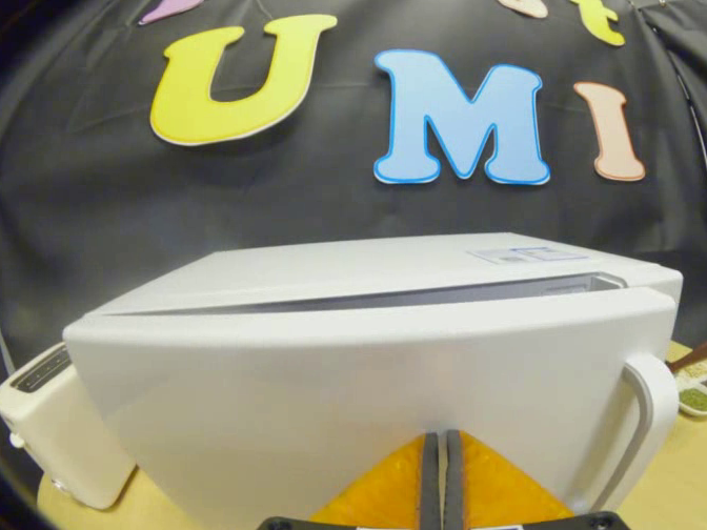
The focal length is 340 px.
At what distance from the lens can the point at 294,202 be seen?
0.54 metres

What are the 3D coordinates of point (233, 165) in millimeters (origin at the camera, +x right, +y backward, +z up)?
(-210, -519, 186)

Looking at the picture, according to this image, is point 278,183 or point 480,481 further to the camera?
point 278,183

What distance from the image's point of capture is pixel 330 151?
21.15 inches

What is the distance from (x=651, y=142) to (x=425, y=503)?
3.349 feet

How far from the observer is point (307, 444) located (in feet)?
0.45

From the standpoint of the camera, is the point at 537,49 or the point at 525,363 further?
the point at 537,49

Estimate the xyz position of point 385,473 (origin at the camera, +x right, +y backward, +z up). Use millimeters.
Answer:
(6, -99, -85)

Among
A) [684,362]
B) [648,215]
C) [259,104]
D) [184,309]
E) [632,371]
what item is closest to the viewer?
[632,371]

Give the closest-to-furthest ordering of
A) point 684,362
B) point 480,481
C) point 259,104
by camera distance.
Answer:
1. point 480,481
2. point 684,362
3. point 259,104

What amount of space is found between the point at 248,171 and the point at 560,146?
0.61 meters

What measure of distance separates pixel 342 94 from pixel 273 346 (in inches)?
21.48

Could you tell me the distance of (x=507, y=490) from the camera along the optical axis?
76 millimetres

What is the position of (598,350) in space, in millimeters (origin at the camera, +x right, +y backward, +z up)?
(112, -121, -46)

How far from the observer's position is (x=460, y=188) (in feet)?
1.86

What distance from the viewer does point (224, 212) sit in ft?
1.73

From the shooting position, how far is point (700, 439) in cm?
19.9

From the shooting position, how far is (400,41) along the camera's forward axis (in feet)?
1.70

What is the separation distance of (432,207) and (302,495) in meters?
0.52

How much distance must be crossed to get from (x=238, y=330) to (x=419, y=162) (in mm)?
506

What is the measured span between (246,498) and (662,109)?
1.25m

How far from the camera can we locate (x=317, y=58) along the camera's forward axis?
1.681 ft

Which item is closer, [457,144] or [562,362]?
[562,362]
